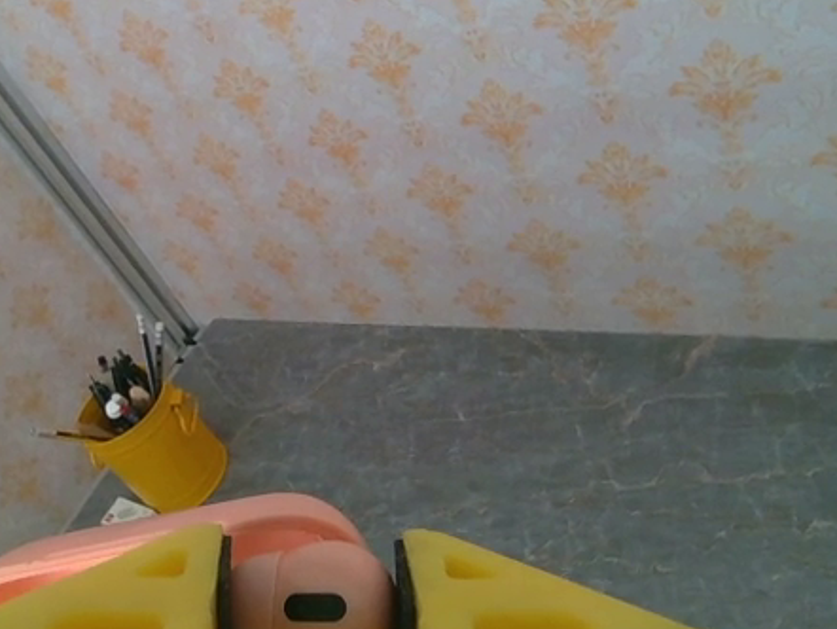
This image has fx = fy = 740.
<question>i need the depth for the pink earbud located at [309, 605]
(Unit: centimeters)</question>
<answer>8.3 cm</answer>
